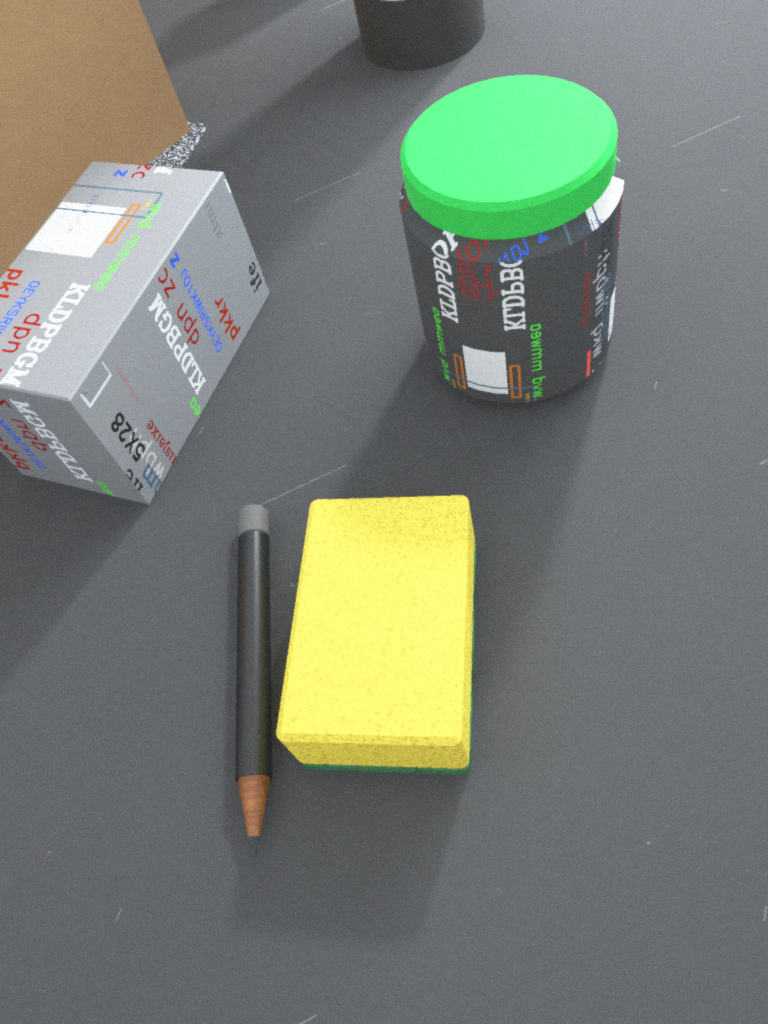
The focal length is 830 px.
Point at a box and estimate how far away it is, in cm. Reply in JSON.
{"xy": [122, 325], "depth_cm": 31.0}
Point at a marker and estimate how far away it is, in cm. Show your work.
Position in the image: (253, 669)
Edges: (254, 505), (254, 857)
Apparent size = 857 - 505 = 352 px
Physical size ≈ 12.9 cm
Distance = focal length * physical size / apparent size = 830 * 12.9 / 352 = 30.4 cm
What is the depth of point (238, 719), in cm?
27.9
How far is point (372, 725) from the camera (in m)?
0.246
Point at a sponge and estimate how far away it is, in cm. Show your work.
Position in the image: (383, 637)
Edges: (373, 770), (379, 498)
Apparent size = sqrt((379 - 373)^2 + (770 - 498)^2) = 272 px
Physical size ≈ 9.1 cm
Distance = focal length * physical size / apparent size = 830 * 9.1 / 272 = 27.8 cm
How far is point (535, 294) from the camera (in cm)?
28.8
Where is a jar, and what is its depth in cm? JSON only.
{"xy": [514, 234], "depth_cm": 27.0}
